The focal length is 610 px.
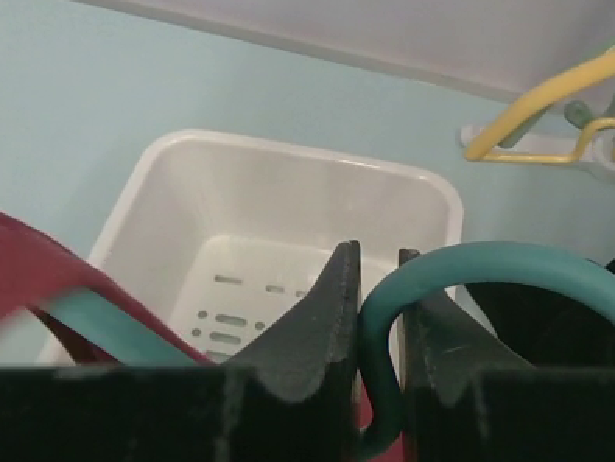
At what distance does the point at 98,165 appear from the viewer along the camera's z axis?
748 millimetres

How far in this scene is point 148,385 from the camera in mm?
37

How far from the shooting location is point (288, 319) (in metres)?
0.100

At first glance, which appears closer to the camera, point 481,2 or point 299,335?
point 299,335

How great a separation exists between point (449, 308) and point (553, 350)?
430 mm

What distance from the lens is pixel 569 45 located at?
0.702 meters

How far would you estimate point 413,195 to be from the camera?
1.746 ft

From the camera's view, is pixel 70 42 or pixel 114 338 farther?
pixel 70 42

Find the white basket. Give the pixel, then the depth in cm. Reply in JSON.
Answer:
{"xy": [271, 234], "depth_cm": 64.3}

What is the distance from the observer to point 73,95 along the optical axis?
31.83 inches

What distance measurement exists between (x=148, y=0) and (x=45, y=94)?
20.0cm

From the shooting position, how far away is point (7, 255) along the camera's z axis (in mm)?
138

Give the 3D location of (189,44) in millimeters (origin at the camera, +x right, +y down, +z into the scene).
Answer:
(-161, -258, 848)

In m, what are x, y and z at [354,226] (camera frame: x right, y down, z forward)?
(0.047, -0.005, 0.600)

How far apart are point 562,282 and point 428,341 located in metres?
0.025

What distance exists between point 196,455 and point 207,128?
0.753 meters

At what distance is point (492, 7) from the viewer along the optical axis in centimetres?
69.3

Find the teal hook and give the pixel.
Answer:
(503,277)

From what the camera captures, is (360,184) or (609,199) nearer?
(360,184)
